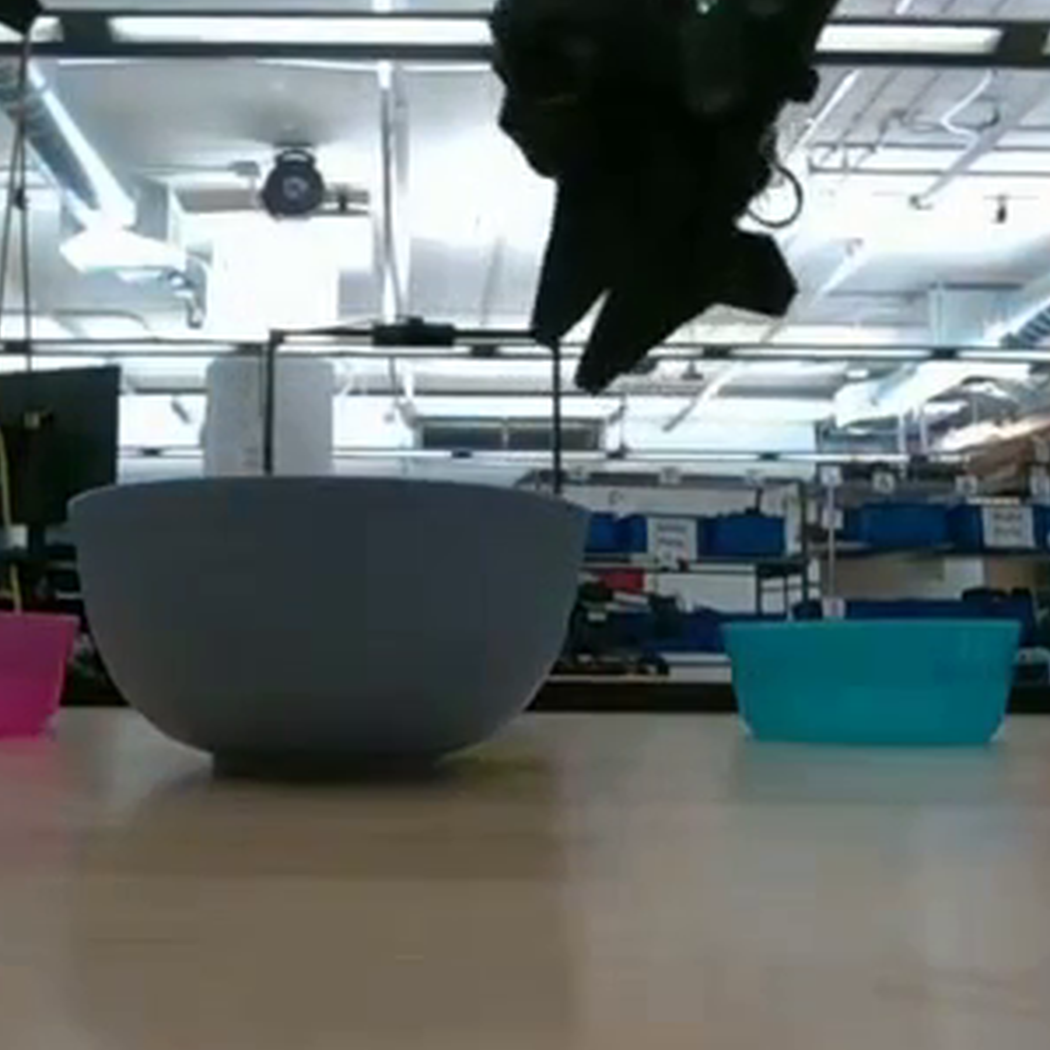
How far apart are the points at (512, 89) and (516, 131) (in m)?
0.018
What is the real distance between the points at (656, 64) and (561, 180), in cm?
6.2
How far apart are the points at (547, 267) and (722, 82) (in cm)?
9.0
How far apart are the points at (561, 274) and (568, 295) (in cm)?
0.9
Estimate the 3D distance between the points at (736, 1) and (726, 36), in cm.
1.4
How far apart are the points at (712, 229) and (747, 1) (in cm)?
8.7
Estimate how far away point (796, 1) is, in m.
0.416
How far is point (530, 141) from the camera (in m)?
0.479
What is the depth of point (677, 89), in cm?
37.1
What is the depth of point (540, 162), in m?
0.491
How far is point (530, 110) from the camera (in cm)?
45.9
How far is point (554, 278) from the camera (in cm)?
41.3
